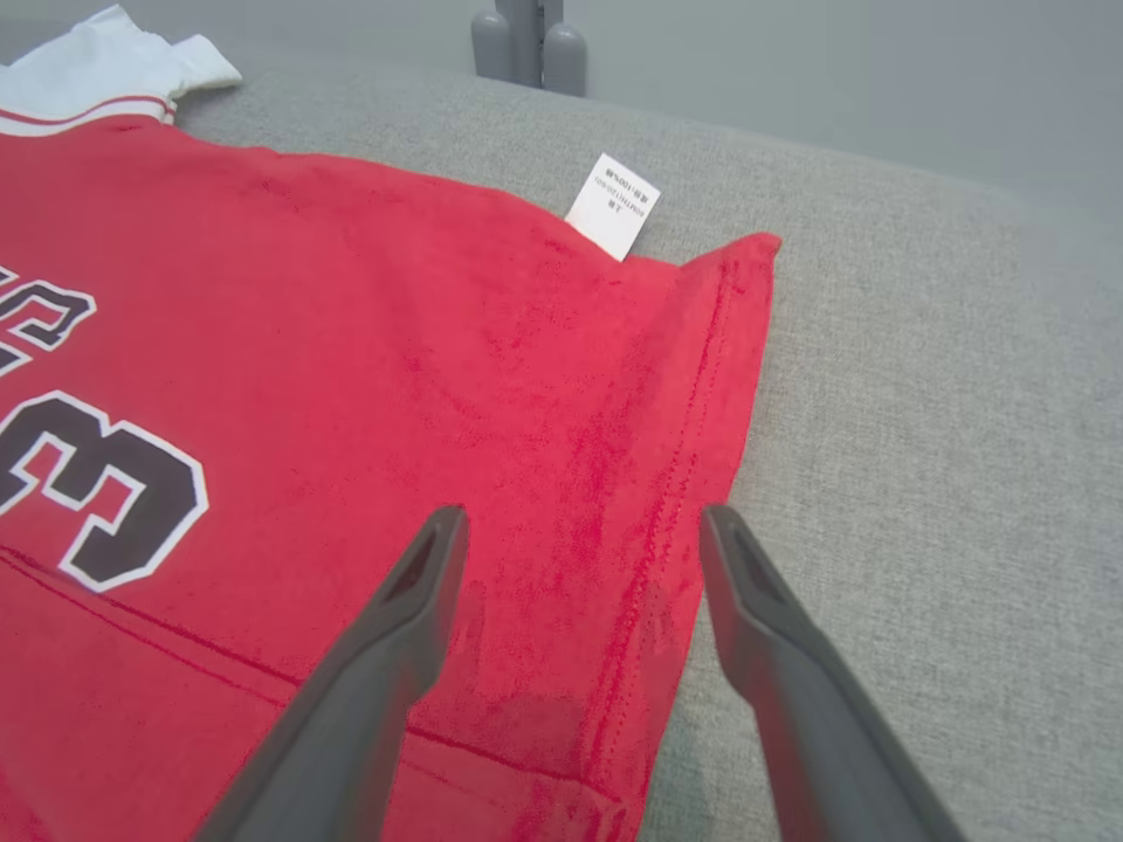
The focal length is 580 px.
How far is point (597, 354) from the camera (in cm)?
18.3
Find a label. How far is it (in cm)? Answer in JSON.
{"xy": [614, 200], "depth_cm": 19.9}
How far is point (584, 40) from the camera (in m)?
0.506
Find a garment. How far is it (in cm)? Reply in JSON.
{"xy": [199, 352], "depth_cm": 17.9}
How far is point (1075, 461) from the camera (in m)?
0.180
